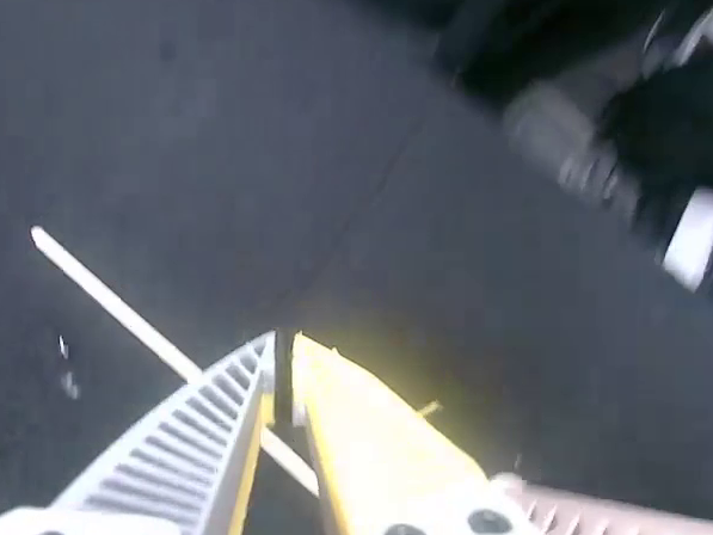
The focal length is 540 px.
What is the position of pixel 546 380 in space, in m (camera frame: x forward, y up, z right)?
(0.323, -0.066, 0.111)

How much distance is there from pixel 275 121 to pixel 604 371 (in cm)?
24.7

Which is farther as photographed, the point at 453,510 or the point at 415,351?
the point at 415,351

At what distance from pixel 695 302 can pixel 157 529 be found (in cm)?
39.1

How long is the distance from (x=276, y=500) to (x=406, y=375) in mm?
92

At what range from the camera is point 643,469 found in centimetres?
33.0

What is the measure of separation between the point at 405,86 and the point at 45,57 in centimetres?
20.2

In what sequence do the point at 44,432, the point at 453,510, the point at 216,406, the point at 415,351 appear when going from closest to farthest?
the point at 453,510 → the point at 216,406 → the point at 44,432 → the point at 415,351

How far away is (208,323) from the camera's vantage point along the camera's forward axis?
273 mm

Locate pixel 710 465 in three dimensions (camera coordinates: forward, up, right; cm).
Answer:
(34.6, -12.3, 21.9)

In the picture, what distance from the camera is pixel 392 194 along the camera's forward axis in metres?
0.321

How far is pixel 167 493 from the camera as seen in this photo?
0.078 metres

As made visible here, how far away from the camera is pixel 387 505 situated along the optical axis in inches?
3.09

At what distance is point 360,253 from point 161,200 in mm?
110

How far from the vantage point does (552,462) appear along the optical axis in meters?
0.312

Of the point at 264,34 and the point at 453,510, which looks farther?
the point at 264,34

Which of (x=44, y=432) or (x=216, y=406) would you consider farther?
(x=44, y=432)

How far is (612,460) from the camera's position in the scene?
12.79 inches

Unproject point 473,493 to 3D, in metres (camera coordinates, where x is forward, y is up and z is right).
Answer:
(0.080, -0.033, 0.017)

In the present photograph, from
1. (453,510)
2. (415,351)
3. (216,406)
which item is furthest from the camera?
(415,351)

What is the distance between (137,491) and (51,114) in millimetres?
259

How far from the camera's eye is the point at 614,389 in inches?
13.25

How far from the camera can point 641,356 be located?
1.143 feet
